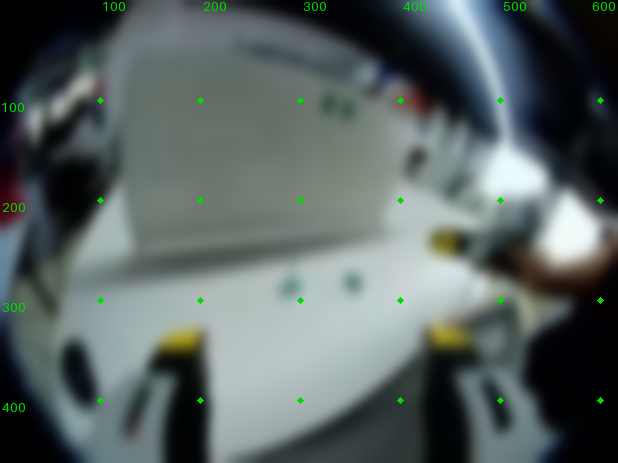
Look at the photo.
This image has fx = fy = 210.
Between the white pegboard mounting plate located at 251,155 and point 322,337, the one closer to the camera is point 322,337.
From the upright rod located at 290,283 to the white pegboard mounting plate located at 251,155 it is 24.2 cm.
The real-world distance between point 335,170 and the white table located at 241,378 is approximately 43.8 cm.
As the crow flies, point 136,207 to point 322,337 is 38.5 cm.
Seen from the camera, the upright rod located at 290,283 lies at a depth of 36.6 cm.
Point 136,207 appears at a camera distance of 26.1 cm.
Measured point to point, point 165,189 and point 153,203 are 3.6 cm apart.
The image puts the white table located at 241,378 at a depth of 20.4 cm.
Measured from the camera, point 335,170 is 45.4 cm away.
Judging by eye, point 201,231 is 36.6 cm from the camera.
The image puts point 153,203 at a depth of 27.9 cm.
